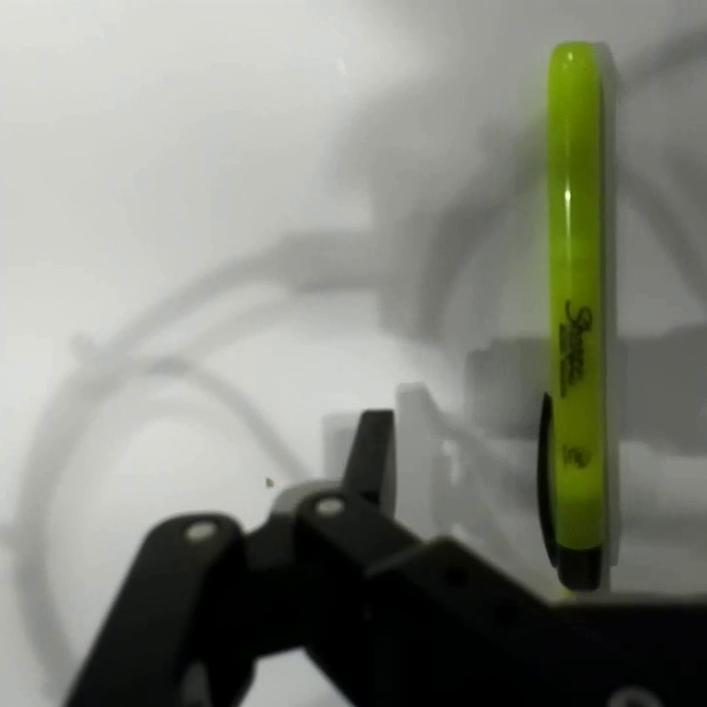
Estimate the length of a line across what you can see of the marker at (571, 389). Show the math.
True size ≈ 13.7 cm
Edges: (568, 43), (574, 589)
Apparent size = √((574 - 568)² + (589 - 43)²) = 546 px
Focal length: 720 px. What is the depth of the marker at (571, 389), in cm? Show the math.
Depth = focal length × true size / apparent size = 720 × 13.7 / 546 = 18.1 cm
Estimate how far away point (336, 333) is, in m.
0.186
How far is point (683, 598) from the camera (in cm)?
20.5
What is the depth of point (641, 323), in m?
0.184
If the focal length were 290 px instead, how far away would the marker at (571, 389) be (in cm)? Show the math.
Depth = focal length × true size / apparent size = 290 × 13.7 / 546 = 7.3 cm
